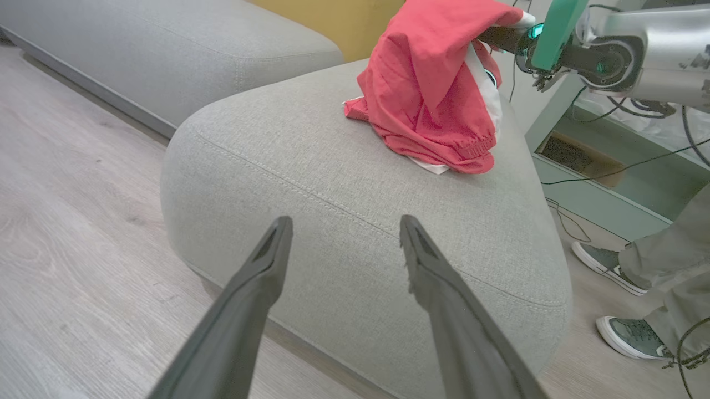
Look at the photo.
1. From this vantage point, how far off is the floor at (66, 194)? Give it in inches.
22.4 inches or so.
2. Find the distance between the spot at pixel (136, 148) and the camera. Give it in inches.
The depth is 29.1 inches.
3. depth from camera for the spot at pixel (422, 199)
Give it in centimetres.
31.8 centimetres, roughly.
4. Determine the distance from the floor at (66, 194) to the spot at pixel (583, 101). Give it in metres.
Close to 1.763 metres.
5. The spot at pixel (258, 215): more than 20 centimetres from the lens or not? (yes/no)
yes
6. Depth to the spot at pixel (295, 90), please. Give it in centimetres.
That's 46.3 centimetres.
